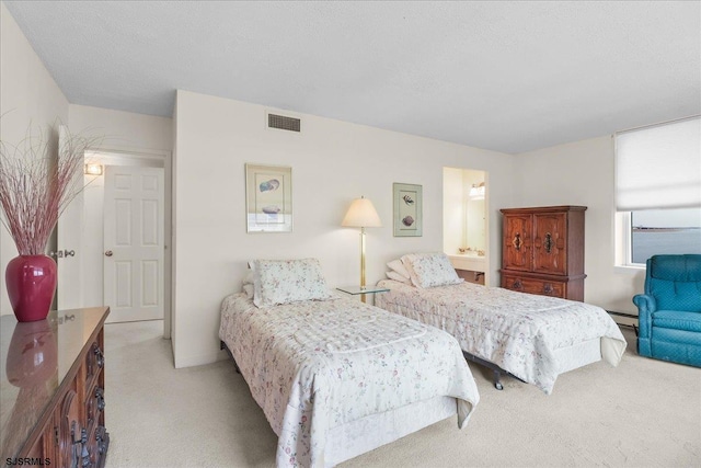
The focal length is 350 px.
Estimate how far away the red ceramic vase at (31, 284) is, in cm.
155.5
